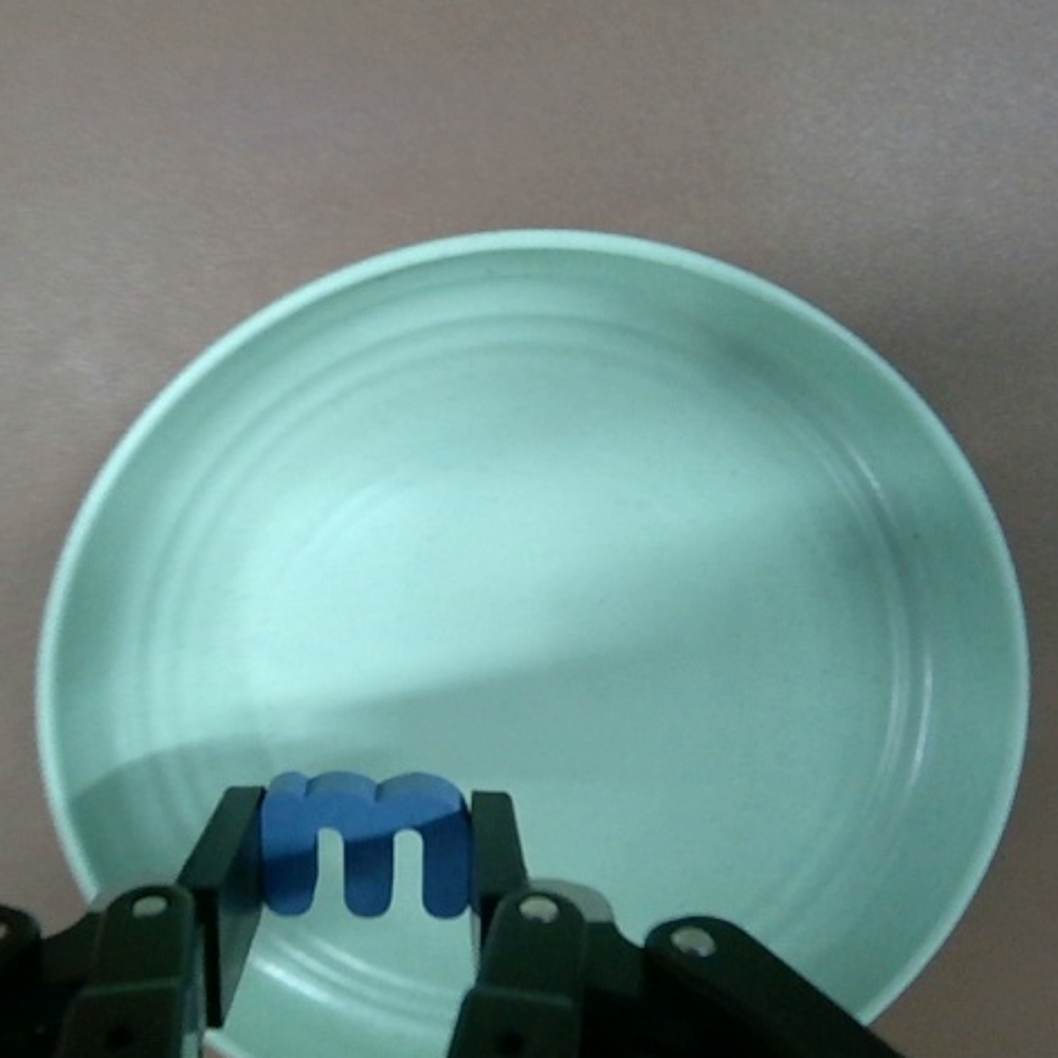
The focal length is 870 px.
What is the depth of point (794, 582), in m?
0.190
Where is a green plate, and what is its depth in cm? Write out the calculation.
Position in the image: (560, 520)
Endpoints: (78, 522), (1026, 671)
Apparent size = √((1026 − 78)² + (671 − 522)²) = 960 px
Actual size ≈ 18.9 cm
Distance from the camera = focal length × actual size ÷ apparent size = 870 × 18.9 ÷ 960 = 17.1 cm
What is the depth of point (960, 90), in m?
0.176
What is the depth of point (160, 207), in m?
0.183
